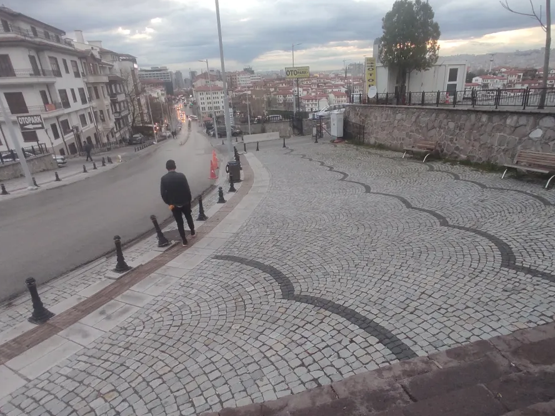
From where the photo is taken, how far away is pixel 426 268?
602cm

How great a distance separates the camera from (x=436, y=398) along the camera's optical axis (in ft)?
8.50

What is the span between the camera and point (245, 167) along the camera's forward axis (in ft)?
62.4

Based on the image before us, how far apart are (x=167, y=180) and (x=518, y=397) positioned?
7361 mm

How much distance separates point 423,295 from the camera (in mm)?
5210

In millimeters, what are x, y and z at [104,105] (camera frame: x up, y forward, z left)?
(15083, 49601, 25432)

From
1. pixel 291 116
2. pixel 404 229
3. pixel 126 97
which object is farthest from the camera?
pixel 126 97

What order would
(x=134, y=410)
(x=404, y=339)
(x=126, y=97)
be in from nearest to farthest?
1. (x=134, y=410)
2. (x=404, y=339)
3. (x=126, y=97)

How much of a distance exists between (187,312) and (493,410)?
4.41 m

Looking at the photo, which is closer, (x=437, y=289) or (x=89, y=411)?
(x=89, y=411)

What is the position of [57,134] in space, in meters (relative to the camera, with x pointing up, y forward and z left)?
(7.46, 34.47, 22.53)

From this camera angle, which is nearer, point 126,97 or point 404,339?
point 404,339

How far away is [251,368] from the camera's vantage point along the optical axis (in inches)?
160

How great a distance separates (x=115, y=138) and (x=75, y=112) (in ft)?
50.0

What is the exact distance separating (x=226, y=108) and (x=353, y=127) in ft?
36.3

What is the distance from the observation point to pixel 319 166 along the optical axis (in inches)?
682

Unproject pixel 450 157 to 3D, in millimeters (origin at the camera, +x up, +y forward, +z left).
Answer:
(2394, 15427, -8222)

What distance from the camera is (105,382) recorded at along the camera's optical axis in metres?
4.12

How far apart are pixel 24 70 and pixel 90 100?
15.4m

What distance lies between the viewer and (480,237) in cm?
702

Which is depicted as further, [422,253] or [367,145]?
[367,145]

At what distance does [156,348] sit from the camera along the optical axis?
4.66 metres

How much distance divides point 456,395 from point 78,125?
46.3 metres
